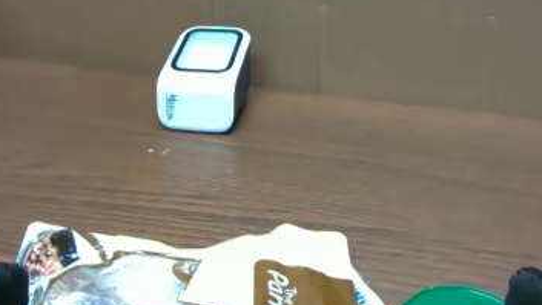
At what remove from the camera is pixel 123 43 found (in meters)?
0.731

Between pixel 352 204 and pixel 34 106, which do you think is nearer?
pixel 352 204

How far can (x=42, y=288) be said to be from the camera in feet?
1.043

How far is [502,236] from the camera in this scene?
1.307ft

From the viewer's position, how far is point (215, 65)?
555 mm

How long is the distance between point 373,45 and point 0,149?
1.445 feet

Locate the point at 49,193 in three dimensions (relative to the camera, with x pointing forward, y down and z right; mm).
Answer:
(459, 37, -203)

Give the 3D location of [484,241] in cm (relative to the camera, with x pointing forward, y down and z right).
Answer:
(39.3, 6.8, 16.5)

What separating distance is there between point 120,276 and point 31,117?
35.2 centimetres

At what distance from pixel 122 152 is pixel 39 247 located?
0.635 feet

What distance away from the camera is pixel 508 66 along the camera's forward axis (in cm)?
55.9

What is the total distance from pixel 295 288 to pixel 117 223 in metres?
0.186

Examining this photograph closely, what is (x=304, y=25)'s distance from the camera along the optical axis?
617mm

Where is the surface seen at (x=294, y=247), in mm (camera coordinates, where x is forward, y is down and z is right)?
(337, 62, 15)

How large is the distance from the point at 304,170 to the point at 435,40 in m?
0.234

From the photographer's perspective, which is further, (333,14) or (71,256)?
(333,14)

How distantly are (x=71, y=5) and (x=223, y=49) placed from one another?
1.026ft

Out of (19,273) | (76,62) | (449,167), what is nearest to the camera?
(19,273)

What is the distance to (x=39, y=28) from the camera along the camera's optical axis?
77.8cm

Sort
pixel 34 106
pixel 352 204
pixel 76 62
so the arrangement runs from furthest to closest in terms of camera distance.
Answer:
pixel 76 62 → pixel 34 106 → pixel 352 204

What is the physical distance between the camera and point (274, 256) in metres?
0.322

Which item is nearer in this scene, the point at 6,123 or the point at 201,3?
the point at 6,123

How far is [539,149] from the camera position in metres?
0.515
